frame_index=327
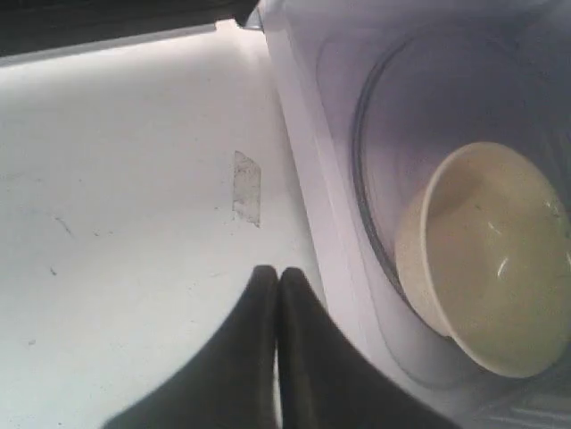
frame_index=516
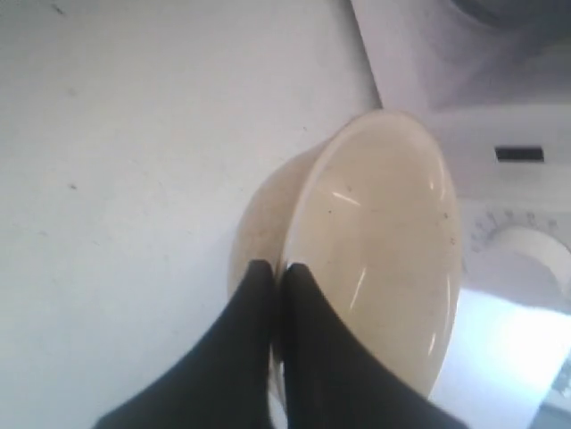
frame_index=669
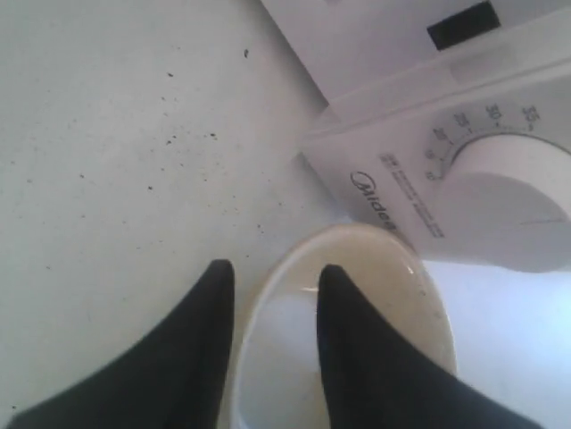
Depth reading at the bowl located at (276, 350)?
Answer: Around 7.9 inches
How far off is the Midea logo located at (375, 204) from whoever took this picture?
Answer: Around 7.6 inches
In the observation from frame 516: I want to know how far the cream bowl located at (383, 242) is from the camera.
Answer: Around 7.8 inches
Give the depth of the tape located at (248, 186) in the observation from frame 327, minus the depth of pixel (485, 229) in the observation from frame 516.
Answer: 2.7 inches
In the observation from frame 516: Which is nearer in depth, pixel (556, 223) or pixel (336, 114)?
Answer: Pixel (556, 223)
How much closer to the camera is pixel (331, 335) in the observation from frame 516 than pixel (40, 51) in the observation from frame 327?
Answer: 7.5 inches
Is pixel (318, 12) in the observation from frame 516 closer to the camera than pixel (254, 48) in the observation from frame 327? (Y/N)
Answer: Y
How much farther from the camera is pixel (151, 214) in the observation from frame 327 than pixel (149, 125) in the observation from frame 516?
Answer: 2.2 inches
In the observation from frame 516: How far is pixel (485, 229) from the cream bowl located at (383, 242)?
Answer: Around 2.9 inches
